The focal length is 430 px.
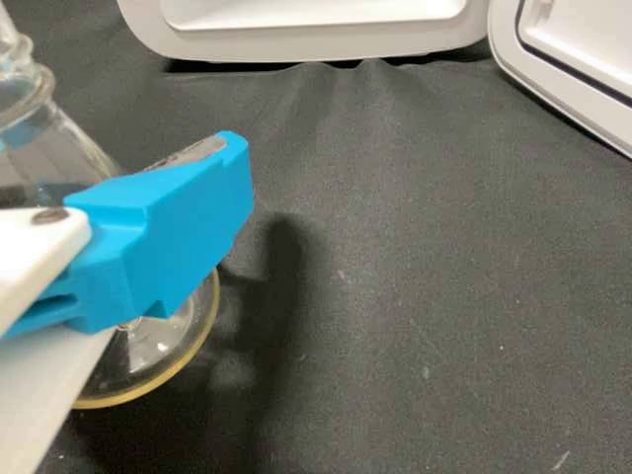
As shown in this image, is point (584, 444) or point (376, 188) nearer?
point (584, 444)

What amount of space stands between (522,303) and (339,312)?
7.6 cm

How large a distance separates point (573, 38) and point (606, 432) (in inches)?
8.08

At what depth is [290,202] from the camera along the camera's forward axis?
0.749 feet

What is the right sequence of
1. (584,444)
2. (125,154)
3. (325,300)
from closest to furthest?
(584,444)
(325,300)
(125,154)

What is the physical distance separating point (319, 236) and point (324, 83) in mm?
146

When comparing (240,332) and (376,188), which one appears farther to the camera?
(376,188)

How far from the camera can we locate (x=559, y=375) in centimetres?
15.8

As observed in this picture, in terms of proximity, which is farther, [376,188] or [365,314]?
[376,188]

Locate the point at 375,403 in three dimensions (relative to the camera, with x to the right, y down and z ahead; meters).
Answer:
(0.023, 0.059, 0.155)

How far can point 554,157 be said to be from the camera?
0.238 metres

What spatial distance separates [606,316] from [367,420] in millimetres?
105

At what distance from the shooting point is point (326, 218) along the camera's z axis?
21.8cm

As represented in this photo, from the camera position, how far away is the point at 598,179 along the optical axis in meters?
0.224

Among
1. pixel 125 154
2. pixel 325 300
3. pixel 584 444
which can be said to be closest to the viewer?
pixel 584 444

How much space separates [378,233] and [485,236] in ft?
0.162

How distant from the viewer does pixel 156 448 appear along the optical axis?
0.150 m

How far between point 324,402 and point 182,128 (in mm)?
203

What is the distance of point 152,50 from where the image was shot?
12.66 inches

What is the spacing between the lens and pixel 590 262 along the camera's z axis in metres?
0.190

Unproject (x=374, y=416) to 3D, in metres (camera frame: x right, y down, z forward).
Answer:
(0.022, 0.063, 0.152)

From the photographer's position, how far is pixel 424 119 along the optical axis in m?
0.270

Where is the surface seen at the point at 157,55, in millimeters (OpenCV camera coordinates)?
(-125, -147, 350)
